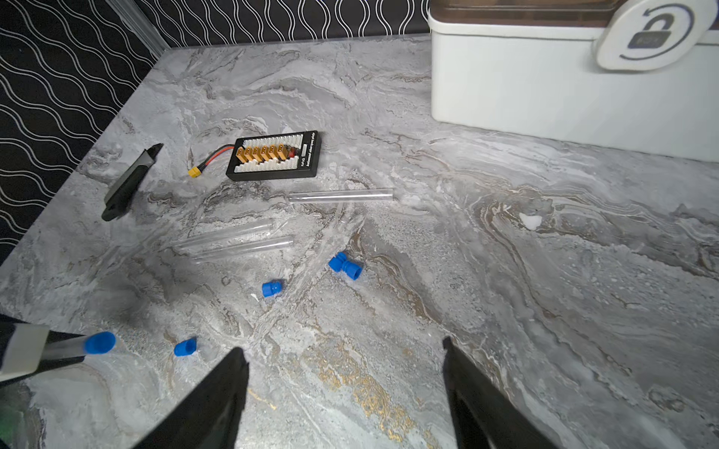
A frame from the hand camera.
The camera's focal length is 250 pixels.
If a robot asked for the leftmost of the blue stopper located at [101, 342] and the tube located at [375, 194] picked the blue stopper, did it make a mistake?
No.
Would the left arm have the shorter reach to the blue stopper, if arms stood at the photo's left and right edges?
Yes.
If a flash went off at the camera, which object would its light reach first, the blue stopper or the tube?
The blue stopper.
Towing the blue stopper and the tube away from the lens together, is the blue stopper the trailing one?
Yes.
